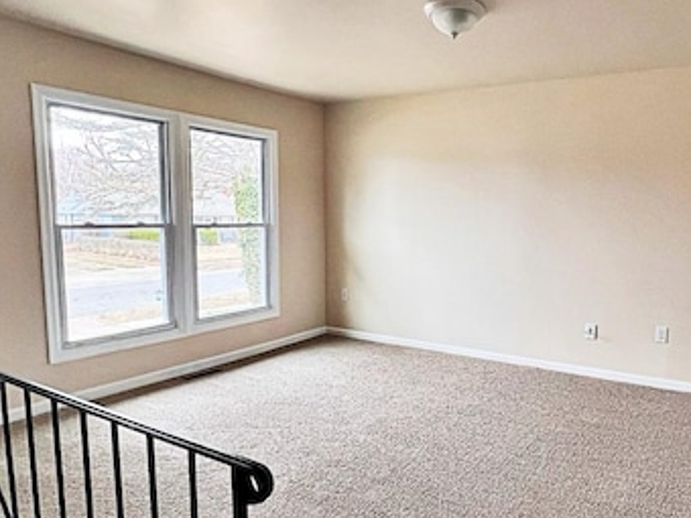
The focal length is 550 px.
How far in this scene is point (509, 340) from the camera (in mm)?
4532

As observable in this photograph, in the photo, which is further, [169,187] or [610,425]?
[169,187]

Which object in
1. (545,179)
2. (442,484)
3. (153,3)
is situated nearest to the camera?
(442,484)

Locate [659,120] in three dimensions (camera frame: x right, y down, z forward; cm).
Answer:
(226, -100, 363)

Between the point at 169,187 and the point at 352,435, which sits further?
the point at 169,187

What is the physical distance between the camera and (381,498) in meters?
2.51

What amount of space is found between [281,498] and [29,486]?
1129 mm

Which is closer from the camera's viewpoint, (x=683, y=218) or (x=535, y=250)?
(x=683, y=218)

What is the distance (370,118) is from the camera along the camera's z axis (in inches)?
208

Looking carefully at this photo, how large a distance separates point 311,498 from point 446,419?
113 centimetres

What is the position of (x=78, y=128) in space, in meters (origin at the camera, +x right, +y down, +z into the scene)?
(-1.63, -0.82, 3.96)

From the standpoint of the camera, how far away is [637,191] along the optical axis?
3.75 meters

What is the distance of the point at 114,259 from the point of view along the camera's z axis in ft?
13.7

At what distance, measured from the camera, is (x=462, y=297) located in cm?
480

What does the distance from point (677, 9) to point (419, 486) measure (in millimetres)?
2698

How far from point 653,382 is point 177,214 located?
3.76 metres

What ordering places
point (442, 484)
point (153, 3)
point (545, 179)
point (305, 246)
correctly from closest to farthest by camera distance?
point (442, 484), point (153, 3), point (545, 179), point (305, 246)

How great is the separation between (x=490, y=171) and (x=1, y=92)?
3.26 meters

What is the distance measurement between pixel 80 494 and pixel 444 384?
2313 millimetres

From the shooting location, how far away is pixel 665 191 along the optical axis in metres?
3.62

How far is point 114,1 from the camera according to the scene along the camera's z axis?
3.13m

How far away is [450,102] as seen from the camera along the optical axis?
4.75 meters

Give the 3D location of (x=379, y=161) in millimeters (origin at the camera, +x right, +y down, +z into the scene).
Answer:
(371, -912, 5264)
